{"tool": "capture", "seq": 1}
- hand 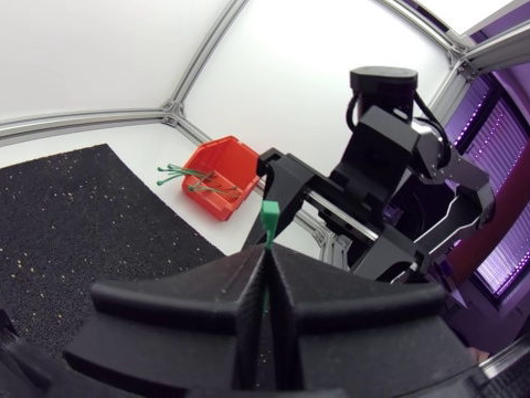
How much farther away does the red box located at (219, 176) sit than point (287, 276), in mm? I'd say 661 mm.
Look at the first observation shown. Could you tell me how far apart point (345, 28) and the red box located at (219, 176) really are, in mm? About 606 mm.
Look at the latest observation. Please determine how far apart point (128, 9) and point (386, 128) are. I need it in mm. Estimated: 600 mm.
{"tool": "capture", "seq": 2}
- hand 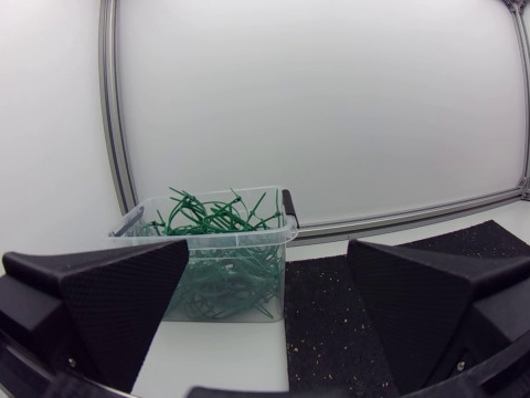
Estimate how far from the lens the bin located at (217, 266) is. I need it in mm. Roughly 320 mm from the viewpoint.
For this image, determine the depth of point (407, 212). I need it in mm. That's 593 mm.
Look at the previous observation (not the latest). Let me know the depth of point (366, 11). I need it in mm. 571 mm.
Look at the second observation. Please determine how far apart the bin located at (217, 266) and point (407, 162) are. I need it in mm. About 531 mm apart.
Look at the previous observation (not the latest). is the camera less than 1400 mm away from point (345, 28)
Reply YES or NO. YES
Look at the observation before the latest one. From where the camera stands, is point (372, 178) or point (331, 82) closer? It's point (372, 178).
